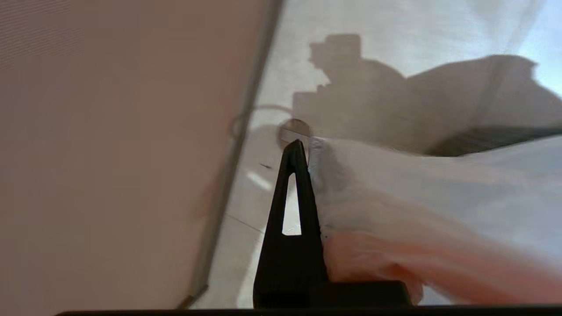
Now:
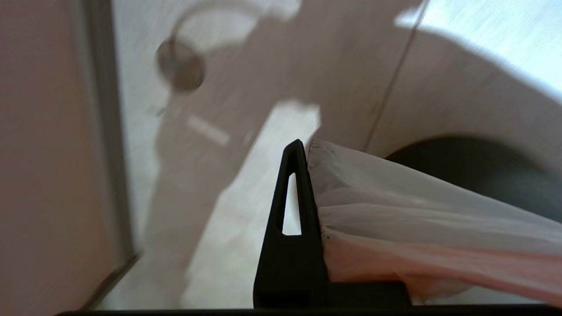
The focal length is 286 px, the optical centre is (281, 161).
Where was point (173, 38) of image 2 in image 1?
[292, 118]
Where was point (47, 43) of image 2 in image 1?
[226, 115]
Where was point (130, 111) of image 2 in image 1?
[246, 164]
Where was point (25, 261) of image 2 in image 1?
[158, 260]
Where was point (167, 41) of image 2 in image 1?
[290, 121]
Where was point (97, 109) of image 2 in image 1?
[228, 159]
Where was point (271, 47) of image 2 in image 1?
[359, 132]
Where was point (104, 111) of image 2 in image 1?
[231, 161]
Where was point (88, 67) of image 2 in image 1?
[235, 131]
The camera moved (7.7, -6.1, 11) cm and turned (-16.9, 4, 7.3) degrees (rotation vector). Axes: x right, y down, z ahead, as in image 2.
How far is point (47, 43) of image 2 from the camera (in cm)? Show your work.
Same point in image 1: (226, 115)
Lens distortion: small
With the camera's turn undone = (226, 115) rotated by (16.9, -4, -7.3) degrees = (187, 30)
Shift in x = 187 − 47 = 140 px
Pixels from centre = 187 − 281 = -94 px
Depth = (focal length × move right − pixels from centre × move ahead) / shift = (286 × 7.7 − (-94) × 11) / 140 = (2202.2 − (-1034)) / 140 = 3236.2 / 140 = 23.1 cm
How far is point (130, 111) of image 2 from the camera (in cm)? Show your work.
Same point in image 1: (246, 164)
Lens distortion: small
With the camera's turn undone = (246, 164) rotated by (16.9, -4, -7.3) degrees = (219, 83)
Shift in x = 219 − 130 = 89 px
Pixels from centre = 219 − 281 = -62 px
Depth = (focal length × move right − pixels from centre × move ahead) / shift = (286 × 7.7 − (-62) × 11) / 89 = (2202.2 − (-682)) / 89 = 2884.2 / 89 = 32.4 cm
